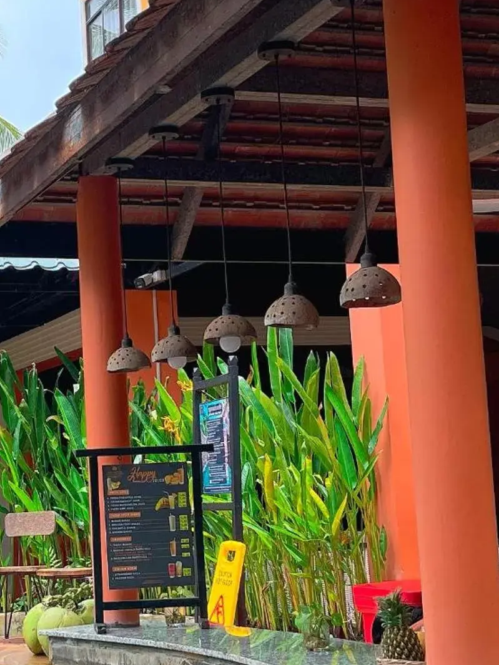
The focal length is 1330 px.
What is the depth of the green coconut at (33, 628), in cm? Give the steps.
Endpoints: (38, 603), (35, 655)
Physical size ≈ 32.7 cm
Apparent size = √((38 - 35)² + (655 - 603)²) = 52 px
Depth = focal length × physical size / apparent size = 1330 × 32.7 / 52 = 836.4 cm
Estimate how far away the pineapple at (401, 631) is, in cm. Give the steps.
Endpoints: (398, 592), (402, 660)
Physical size ≈ 23.6 cm
Apparent size = √((402 - 398)² + (660 - 592)²) = 68 px
Depth = focal length × physical size / apparent size = 1330 × 23.6 / 68 = 461.6 cm
